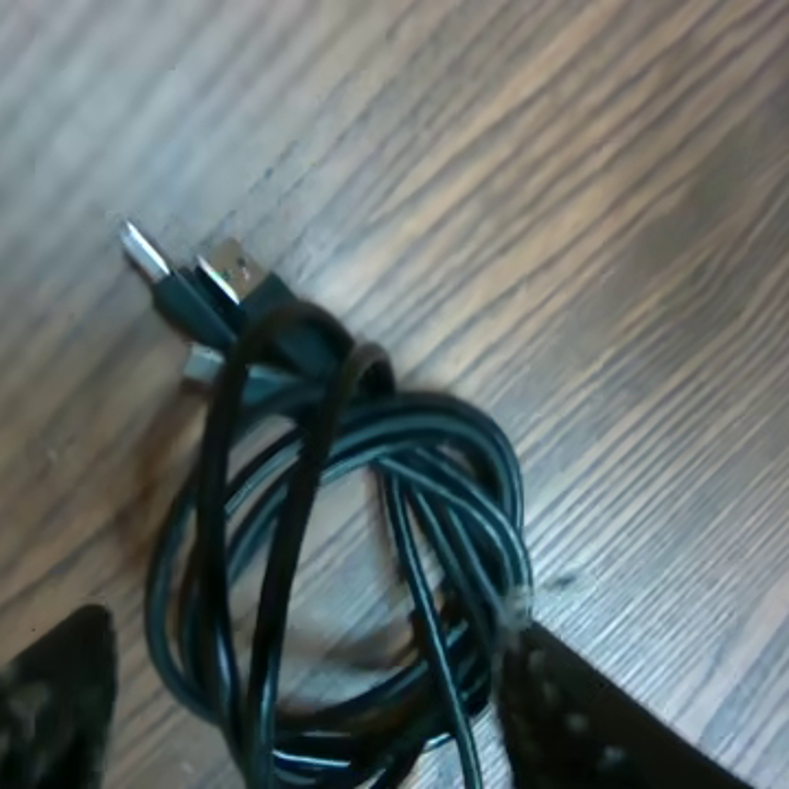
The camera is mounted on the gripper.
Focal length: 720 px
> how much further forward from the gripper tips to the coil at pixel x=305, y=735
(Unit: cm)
Close to 5.5 cm.
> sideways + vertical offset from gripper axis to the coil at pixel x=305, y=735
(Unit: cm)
It's 0.2 cm to the left and 8.7 cm down.
